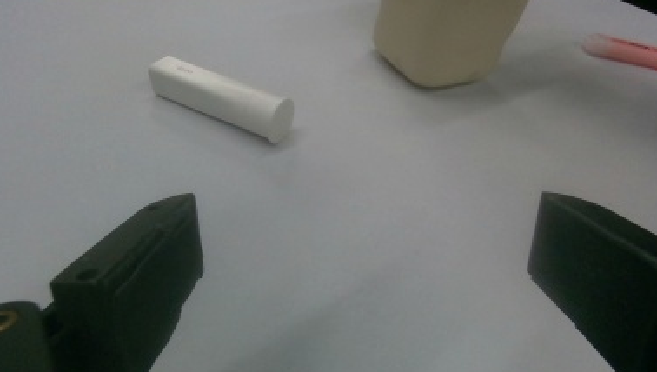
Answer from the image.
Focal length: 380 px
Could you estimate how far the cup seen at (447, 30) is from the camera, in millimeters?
243 mm.
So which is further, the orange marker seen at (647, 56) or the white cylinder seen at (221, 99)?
The orange marker.
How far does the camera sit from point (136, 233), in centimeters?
7.1 cm.
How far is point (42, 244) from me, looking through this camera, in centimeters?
15.3 cm.
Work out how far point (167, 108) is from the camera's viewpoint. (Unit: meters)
0.223 m.
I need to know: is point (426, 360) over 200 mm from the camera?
No.
